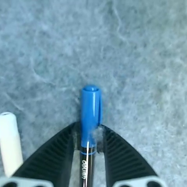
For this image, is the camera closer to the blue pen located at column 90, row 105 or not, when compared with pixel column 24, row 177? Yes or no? No
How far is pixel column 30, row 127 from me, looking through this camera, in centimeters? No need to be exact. That's 12 centimeters.
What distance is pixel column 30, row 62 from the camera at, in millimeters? Approximately 105 millimeters.
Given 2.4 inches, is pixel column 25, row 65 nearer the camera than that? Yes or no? No
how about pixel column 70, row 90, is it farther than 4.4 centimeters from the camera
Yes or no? Yes
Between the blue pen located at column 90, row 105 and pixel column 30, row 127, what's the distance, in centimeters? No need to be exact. Straight line: 4 centimeters.
